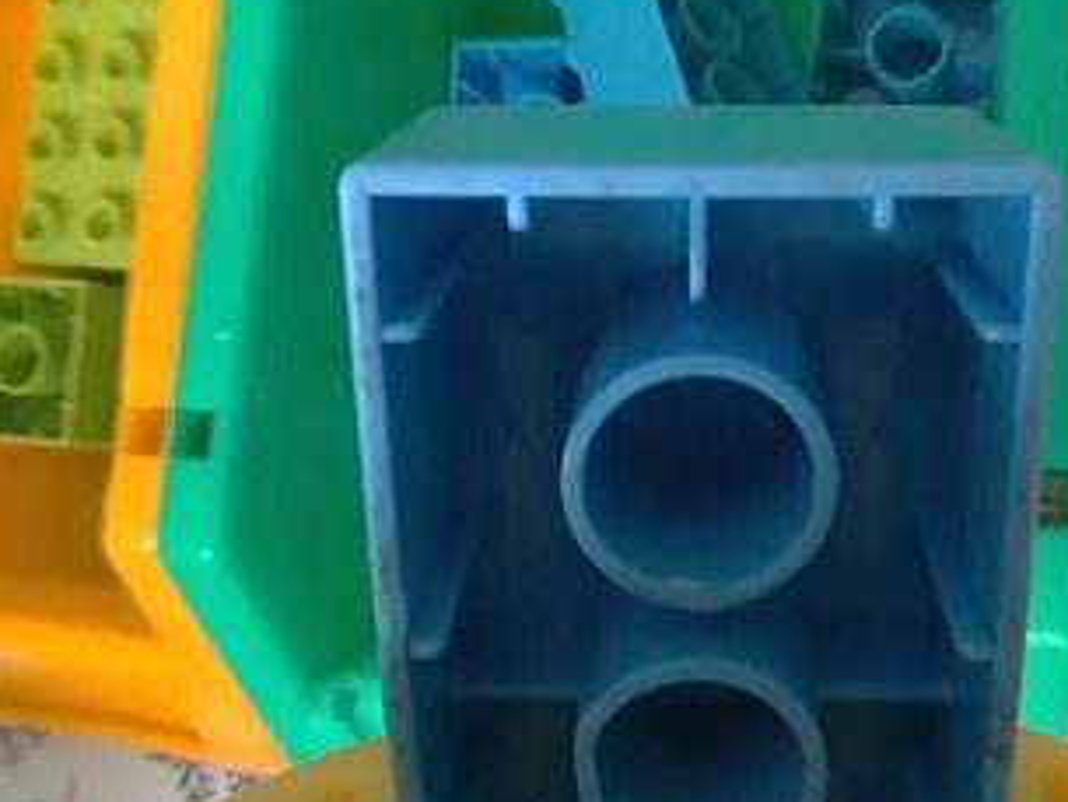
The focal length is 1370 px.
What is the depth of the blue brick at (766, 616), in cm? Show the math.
Actual span ≈ 3.2 cm
Opposite edges: (379, 616), (1024, 616)
Span in the image = 1024 - 379 = 645 px
Depth = focal length · actual span / span in the image = 1370 · 3.2 / 645 = 6.8 cm
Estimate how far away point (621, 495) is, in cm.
7.4
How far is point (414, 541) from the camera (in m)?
0.070
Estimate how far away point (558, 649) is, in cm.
7.8
